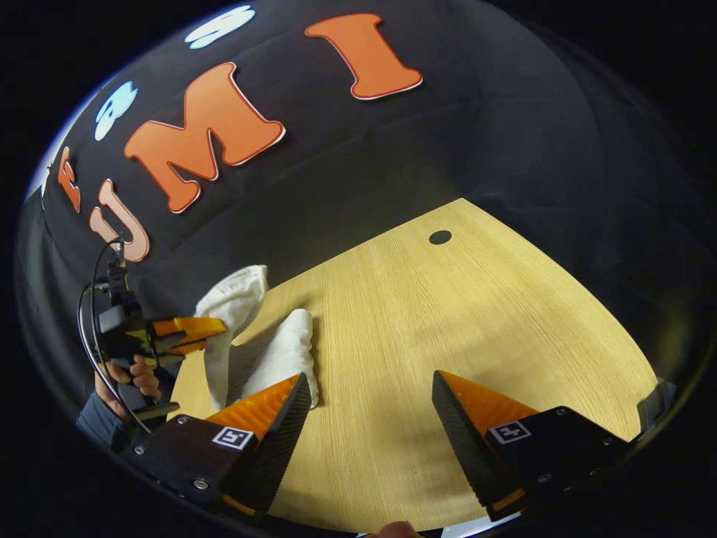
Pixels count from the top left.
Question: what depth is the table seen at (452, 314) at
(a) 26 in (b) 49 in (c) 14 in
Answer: c

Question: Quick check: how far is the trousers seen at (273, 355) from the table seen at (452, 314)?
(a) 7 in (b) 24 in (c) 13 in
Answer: c

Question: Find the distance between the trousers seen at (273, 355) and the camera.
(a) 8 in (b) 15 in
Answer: b

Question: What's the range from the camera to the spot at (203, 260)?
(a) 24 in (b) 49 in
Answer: a

